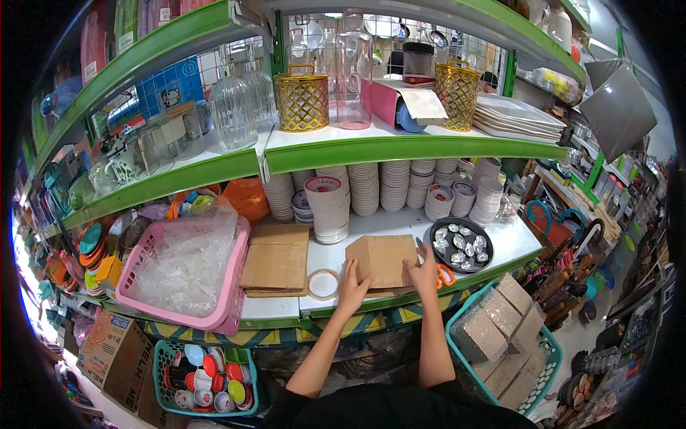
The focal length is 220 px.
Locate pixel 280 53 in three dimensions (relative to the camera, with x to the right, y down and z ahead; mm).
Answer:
(-185, -432, 458)

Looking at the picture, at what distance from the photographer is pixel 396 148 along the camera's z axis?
35.2 cm

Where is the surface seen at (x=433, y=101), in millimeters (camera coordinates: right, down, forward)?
(150, -196, 329)

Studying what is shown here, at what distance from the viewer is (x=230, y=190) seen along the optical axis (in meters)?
0.675

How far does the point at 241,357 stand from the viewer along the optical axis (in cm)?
59.4

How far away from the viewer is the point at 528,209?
2.447 ft

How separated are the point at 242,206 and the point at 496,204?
0.843 meters

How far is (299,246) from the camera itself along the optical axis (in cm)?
54.4

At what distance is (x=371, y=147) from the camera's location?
0.345m

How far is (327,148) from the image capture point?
13.19 inches

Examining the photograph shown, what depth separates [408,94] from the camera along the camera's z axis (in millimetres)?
328

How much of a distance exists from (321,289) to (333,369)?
956 mm

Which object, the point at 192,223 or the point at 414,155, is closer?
the point at 414,155

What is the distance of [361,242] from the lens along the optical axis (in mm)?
586

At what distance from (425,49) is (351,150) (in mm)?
399

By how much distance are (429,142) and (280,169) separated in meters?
0.261

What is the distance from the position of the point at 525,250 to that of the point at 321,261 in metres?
0.694

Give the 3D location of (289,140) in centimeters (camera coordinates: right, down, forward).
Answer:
(-9.9, -12.3, 35.0)

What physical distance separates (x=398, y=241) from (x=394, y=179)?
0.209 meters
